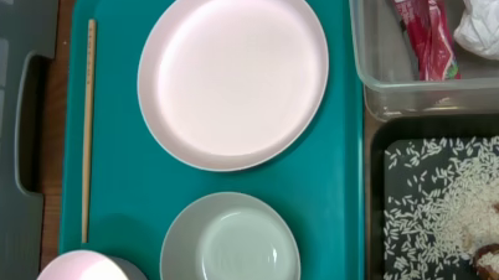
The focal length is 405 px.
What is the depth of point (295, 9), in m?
0.368
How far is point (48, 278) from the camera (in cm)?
37.5
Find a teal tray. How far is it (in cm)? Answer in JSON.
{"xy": [345, 203], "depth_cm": 34.9}
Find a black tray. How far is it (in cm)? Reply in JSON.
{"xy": [376, 203], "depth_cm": 34.0}
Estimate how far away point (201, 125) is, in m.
0.388
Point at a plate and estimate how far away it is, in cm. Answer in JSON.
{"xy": [233, 69], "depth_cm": 38.7}
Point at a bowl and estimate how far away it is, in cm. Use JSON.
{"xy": [229, 264], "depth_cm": 36.9}
